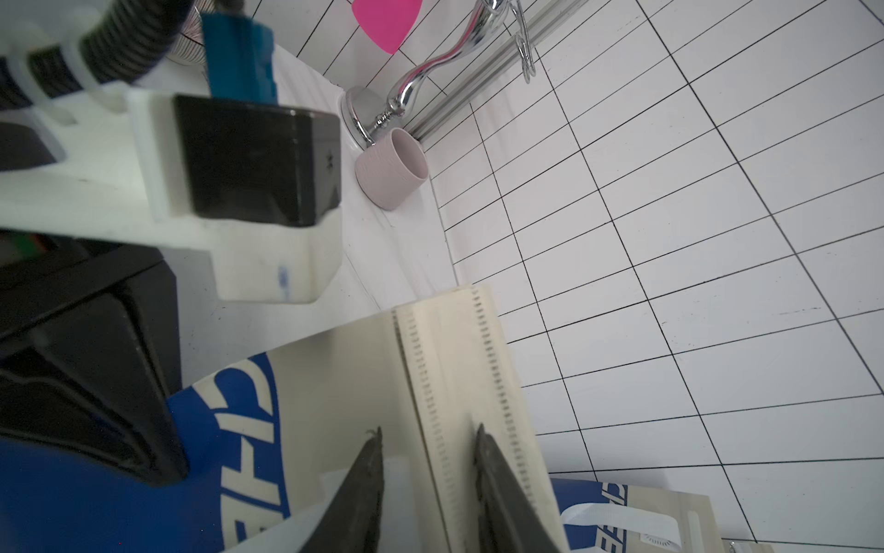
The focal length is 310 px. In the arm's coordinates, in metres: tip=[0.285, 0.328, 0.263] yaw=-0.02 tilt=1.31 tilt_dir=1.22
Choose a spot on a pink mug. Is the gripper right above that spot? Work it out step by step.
Pink mug: pixel (391, 166)
Spot straight below the gripper: (431, 452)
Offset right in the picture ≈ 0.081 m (measured in the arm's xy plane; from this camera angle, the point appears left of the landing spot)
Offset up in the picture ≈ 0.403 m
Picture right, in the arm's axes = (cos(yaw), sin(yaw)) = (cos(-0.02), sin(-0.02)) = (1.000, -0.020)
Picture up, in the arm's axes = (-sin(yaw), cos(yaw)) = (0.020, 1.000)
Move = offset right · picture right + offset up · picture up = 0.081 · (1.000, -0.020) + 0.403 · (0.020, 1.000) = (0.089, 0.401) m
New position = tip + move = (0.285, 0.328) + (0.089, 0.401) = (0.374, 0.729) m
Length of the move = √(0.089² + 0.401²) = 0.411 m
Lined up (within 0.02 m)? 0.411 ≥ 0.02, so no
